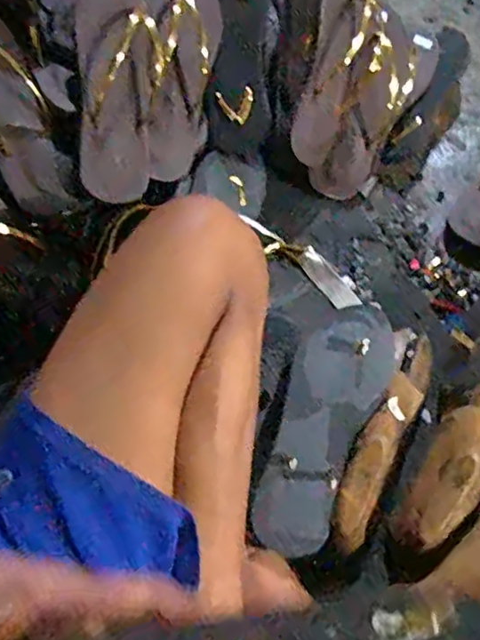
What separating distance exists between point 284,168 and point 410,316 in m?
0.226

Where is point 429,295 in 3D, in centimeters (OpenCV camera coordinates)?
(22.2, -2.9, 69.1)

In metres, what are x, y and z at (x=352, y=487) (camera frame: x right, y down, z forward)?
(0.098, 0.144, 0.535)

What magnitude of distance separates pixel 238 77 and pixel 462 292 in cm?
35.7

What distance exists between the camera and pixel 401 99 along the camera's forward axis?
705 millimetres

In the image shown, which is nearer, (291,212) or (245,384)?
(245,384)

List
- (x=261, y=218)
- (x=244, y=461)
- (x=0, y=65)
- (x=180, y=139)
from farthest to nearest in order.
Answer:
(x=261, y=218) > (x=180, y=139) > (x=0, y=65) > (x=244, y=461)

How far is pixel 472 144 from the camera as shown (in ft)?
2.507

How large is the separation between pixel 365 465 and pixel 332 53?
44.1 cm

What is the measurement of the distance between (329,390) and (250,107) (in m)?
0.328

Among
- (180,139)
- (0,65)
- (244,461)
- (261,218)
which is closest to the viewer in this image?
(244,461)

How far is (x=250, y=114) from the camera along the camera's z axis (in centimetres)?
66.0

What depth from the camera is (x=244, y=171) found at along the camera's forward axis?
68.5cm

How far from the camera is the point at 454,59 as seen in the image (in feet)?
2.536

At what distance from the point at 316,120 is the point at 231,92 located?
0.110 m

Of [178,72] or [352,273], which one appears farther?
[352,273]

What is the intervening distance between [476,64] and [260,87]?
0.353m

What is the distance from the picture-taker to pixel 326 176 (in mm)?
717

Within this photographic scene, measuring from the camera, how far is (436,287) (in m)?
0.697

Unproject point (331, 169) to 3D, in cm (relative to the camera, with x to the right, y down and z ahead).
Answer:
(11.2, -18.4, 71.5)

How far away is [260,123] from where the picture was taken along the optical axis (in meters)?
0.669

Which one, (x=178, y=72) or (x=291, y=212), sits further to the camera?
(x=291, y=212)

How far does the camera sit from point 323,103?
0.675 m
